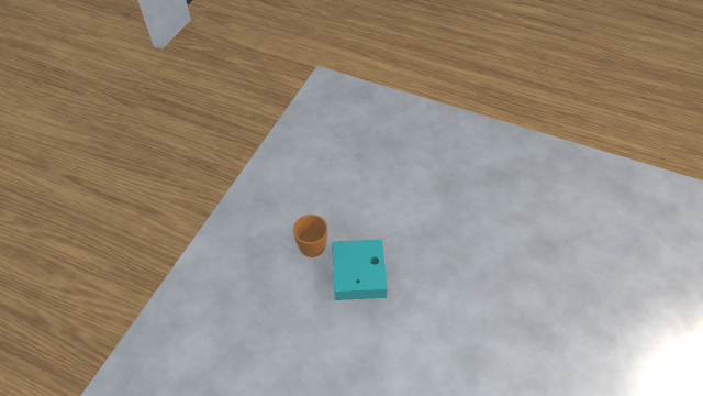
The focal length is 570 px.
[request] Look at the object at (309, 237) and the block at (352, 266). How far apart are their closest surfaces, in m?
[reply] 0.009
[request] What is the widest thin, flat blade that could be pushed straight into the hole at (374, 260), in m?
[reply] 0.014
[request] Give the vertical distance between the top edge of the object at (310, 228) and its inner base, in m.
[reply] 0.042
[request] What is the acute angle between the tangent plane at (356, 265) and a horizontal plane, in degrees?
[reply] 0
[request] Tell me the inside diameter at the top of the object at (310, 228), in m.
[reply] 0.048
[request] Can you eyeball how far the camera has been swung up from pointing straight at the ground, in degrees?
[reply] 37
